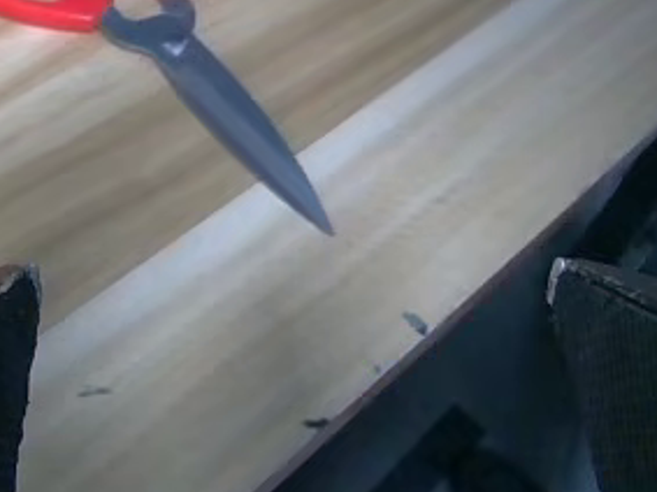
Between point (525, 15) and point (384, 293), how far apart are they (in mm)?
108

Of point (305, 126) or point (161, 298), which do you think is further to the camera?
point (305, 126)

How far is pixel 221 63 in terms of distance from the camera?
0.780 feet

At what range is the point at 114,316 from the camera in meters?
0.20

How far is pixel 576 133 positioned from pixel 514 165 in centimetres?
2.3

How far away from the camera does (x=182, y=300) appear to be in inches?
8.06

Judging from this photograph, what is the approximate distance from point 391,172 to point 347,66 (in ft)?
0.12

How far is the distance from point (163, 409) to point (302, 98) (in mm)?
94

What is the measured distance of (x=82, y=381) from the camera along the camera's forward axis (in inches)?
7.48

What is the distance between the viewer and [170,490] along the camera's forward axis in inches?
7.17

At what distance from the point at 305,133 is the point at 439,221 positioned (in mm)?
41

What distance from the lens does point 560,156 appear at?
248 millimetres

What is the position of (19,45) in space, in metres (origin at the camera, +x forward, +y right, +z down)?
(0.234, -0.082, -0.053)

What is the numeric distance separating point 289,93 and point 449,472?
76.7cm

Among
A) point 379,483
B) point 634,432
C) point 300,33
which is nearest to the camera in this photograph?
point 634,432

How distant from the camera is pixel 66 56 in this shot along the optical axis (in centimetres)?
23.5

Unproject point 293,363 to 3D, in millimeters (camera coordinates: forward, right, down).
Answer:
(203, -8, 26)

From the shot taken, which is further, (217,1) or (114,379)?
(217,1)

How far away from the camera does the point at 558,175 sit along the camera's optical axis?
245 mm

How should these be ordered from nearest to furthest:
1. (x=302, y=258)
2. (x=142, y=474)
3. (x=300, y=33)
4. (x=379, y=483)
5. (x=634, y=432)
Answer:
1. (x=634, y=432)
2. (x=142, y=474)
3. (x=302, y=258)
4. (x=300, y=33)
5. (x=379, y=483)

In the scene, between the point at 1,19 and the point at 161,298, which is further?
the point at 1,19

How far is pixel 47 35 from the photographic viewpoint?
0.24 metres

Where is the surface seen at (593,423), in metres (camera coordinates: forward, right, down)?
(0.103, 0.028, 0.019)
